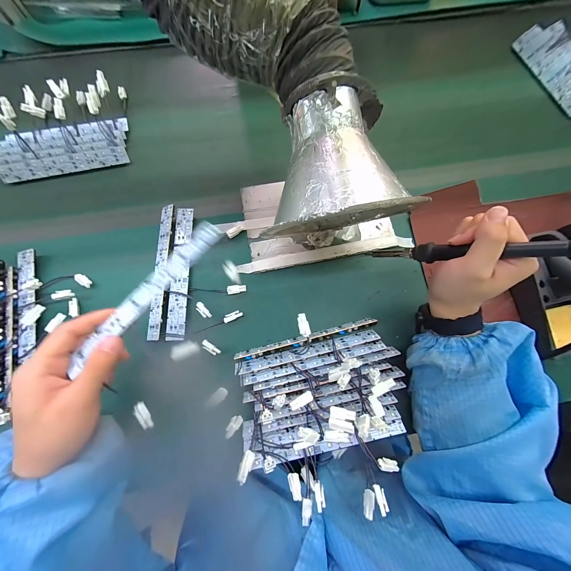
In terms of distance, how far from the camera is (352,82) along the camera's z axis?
0.751 ft

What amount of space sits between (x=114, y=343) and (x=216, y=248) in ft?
0.601

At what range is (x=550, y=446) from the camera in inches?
10.80

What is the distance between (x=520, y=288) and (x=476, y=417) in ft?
0.661

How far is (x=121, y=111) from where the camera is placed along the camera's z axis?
435 millimetres

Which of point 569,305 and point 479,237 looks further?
point 569,305

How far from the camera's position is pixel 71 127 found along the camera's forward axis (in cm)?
40.0

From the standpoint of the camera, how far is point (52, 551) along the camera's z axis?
207 millimetres

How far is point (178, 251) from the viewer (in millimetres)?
355

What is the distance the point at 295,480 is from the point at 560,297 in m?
0.425

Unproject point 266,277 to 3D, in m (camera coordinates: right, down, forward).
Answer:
(-0.028, -0.011, 0.356)

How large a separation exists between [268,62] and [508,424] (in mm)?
440

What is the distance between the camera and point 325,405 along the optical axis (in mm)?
305

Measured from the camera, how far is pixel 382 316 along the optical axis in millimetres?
352

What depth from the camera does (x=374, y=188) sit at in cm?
21.2

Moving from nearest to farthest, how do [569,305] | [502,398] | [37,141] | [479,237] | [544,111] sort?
[479,237] → [502,398] → [569,305] → [37,141] → [544,111]

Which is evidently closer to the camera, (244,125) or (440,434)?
(440,434)

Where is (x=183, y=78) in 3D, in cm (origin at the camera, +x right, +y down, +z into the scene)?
(-20.7, -42.2, 50.5)

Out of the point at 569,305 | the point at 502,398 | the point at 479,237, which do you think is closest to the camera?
the point at 479,237

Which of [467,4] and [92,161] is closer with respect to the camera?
[92,161]

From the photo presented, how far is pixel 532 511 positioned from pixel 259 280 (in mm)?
361

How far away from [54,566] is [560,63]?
104.5 cm

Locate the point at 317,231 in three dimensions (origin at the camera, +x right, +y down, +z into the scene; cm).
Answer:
(4.6, -7.7, 35.2)
